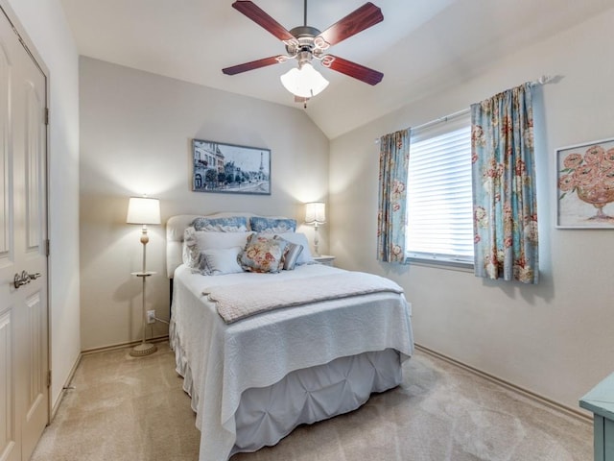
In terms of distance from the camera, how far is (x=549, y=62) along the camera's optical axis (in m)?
2.02

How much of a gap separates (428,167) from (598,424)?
257 cm

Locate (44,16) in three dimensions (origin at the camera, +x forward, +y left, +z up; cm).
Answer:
(183, 164, 134)

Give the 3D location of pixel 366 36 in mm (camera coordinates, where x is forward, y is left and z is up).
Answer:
(2549, -524, 1698)

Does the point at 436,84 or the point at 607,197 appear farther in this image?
the point at 436,84

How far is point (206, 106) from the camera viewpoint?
3475 mm

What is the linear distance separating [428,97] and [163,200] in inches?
117

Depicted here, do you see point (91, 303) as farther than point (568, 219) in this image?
Yes

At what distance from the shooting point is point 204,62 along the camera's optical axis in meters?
2.99

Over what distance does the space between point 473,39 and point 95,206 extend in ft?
12.1

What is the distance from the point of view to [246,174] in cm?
370

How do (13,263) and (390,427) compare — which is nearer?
(13,263)

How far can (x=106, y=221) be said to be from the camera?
297cm

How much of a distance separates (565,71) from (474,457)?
8.04 feet

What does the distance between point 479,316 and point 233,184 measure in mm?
2938

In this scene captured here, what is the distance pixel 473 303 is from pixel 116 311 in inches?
135

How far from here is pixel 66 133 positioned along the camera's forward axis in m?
2.34

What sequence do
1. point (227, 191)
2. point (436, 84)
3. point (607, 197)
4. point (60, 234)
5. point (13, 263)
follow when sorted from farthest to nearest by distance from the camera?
point (227, 191)
point (436, 84)
point (60, 234)
point (607, 197)
point (13, 263)

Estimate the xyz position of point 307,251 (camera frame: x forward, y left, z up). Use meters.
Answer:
(3.26, -0.01, -0.23)

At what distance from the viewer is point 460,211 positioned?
8.77 feet

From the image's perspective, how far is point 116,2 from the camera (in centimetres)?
222

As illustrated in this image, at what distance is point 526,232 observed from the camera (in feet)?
6.81

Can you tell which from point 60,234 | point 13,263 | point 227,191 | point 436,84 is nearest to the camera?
point 13,263
